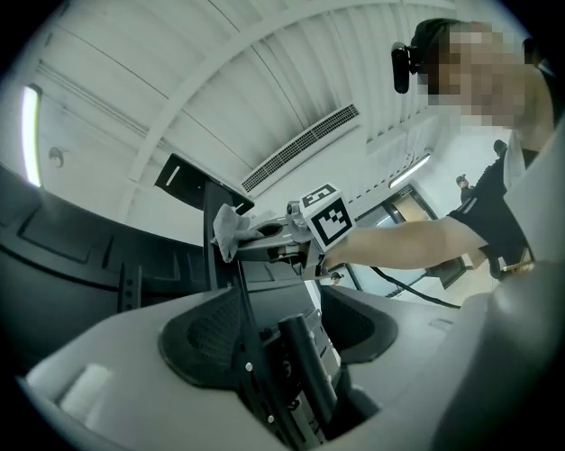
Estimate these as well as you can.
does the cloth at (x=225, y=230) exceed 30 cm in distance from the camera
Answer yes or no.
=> No.
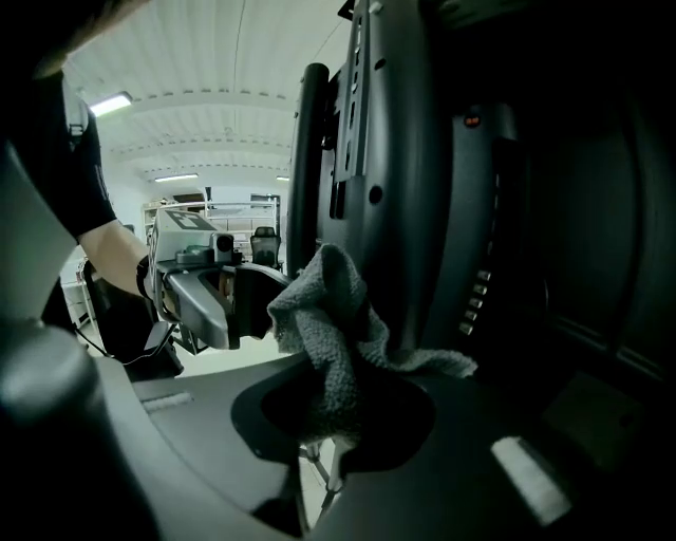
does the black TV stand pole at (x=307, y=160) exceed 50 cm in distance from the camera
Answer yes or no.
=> No.
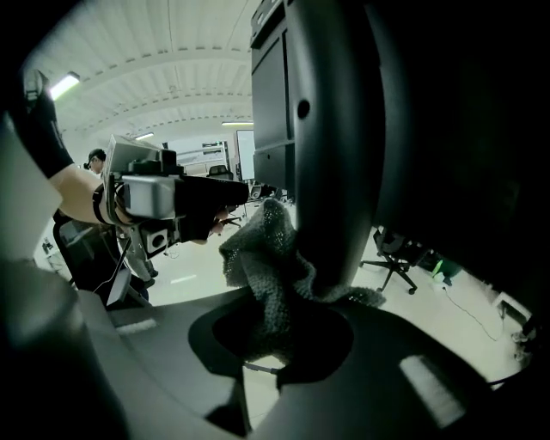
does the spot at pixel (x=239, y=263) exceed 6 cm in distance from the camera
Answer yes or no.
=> Yes.
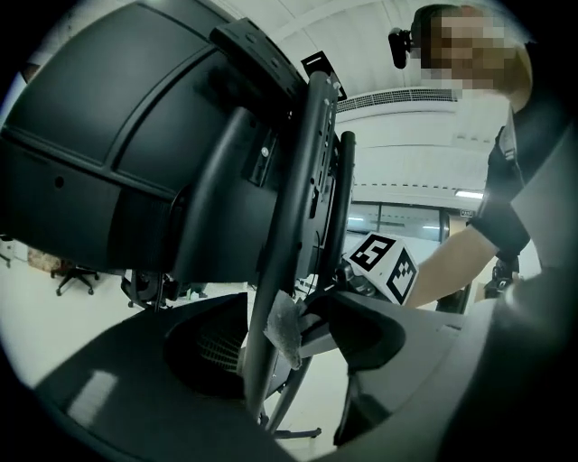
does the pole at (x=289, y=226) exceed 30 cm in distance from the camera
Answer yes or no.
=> No.
